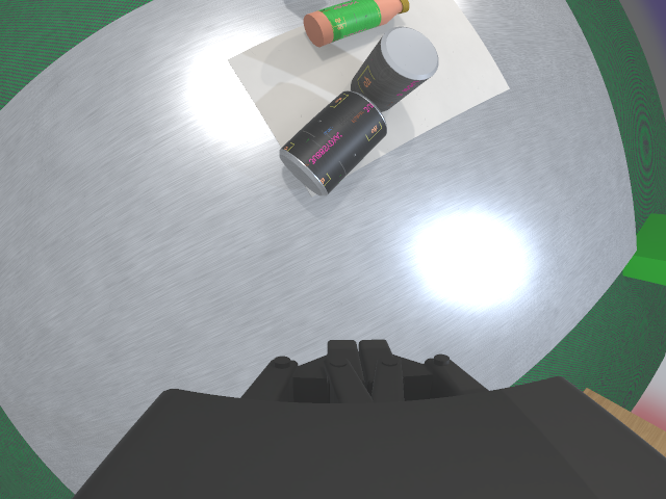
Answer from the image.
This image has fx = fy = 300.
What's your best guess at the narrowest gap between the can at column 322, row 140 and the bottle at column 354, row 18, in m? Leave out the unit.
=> 0.080
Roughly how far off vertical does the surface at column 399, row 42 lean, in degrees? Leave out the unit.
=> 90
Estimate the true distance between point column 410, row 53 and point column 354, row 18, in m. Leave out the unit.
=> 0.125
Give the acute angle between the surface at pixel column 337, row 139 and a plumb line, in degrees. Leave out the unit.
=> 88
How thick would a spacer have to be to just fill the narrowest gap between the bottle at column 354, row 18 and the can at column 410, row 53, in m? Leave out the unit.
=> 0.050
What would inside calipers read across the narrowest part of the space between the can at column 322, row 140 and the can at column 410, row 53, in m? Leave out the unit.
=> 0.018
